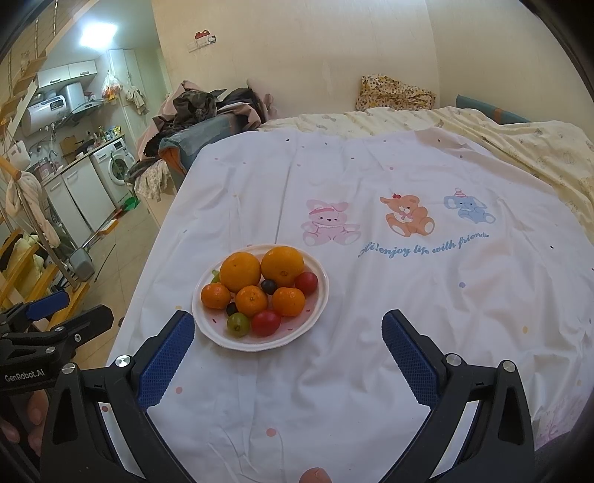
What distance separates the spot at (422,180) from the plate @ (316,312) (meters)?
~0.441 meters

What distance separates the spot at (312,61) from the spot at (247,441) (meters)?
~1.831 meters

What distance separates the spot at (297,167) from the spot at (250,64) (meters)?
~1.269 meters

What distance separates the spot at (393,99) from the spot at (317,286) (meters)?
~1.615 meters

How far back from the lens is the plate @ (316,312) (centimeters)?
~27.6 centimeters

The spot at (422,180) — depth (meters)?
~0.484 meters

